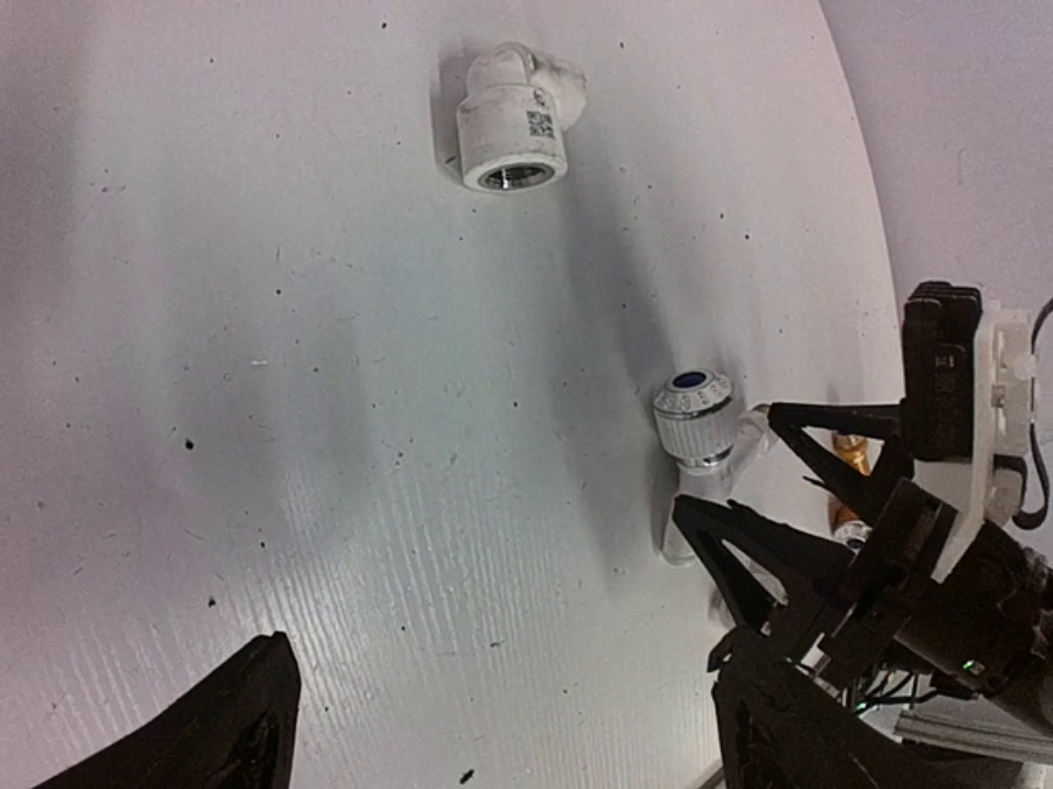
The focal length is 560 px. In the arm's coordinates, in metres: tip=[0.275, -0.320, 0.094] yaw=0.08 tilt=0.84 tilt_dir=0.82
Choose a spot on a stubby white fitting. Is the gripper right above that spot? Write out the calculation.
Stubby white fitting: pixel (524, 99)
Spot straight below the gripper: (329, 567)
Offset right in the image ≈ 0.048 m
Offset up in the image ≈ 0.157 m
Image right, in the arm's axes = (cos(yaw), sin(yaw)) = (cos(0.08), sin(0.08)) = (0.997, 0.080)
Image up, in the arm's axes = (-sin(yaw), cos(yaw)) = (-0.080, 0.997)
Move = offset right * image right + offset up * image up = 0.048 * (0.997, 0.080) + 0.157 * (-0.080, 0.997) = (0.035, 0.160) m
Goal = tip + move = (0.275, -0.320) + (0.035, 0.160) = (0.310, -0.160) m
Distance to move = sqrt(0.035^2 + 0.160^2) = 0.164 m
Lined up (within 0.02 m)? 0.164 >= 0.02, so no
